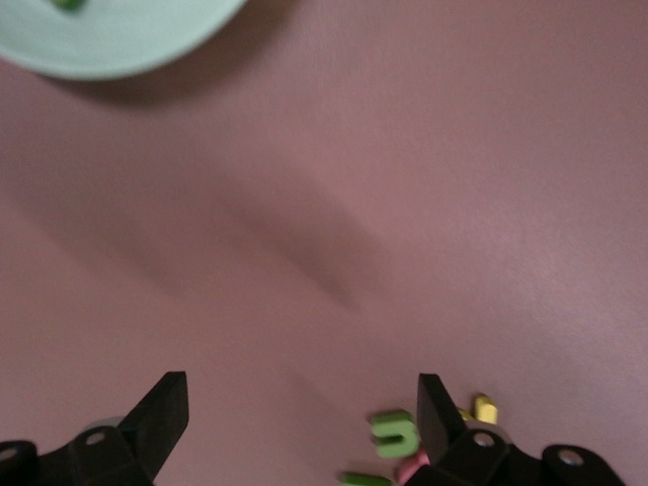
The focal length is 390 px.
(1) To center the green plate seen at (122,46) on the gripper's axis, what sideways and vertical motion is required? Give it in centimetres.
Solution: 8.6 cm to the left, 15.4 cm up
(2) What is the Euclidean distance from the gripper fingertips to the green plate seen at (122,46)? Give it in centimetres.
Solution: 17.9 cm
